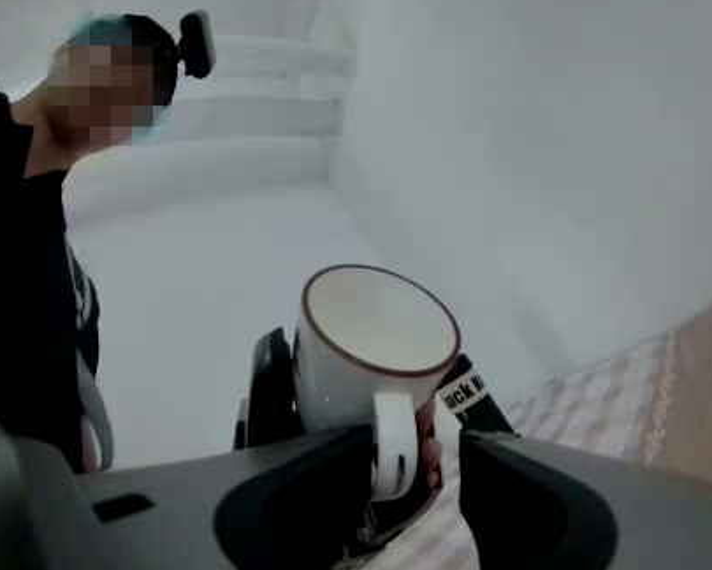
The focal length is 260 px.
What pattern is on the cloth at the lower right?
Checked, in pale and beige tones

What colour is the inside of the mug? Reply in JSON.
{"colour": "white"}

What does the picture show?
A tilted view past dark gripper fingers shows a white mug with a dark rim, a hand behind it, a person in dark clothes with a pixelated face, and pale walls.

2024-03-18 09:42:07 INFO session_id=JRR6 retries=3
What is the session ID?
JRR6

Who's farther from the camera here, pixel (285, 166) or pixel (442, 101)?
pixel (285, 166)

